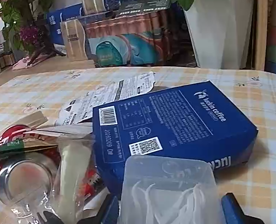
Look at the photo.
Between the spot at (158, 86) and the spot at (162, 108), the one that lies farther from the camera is the spot at (158, 86).
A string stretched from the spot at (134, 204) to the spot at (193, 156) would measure 8cm.
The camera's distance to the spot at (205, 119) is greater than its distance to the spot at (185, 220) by 10cm.
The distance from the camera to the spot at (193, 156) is 18cm.
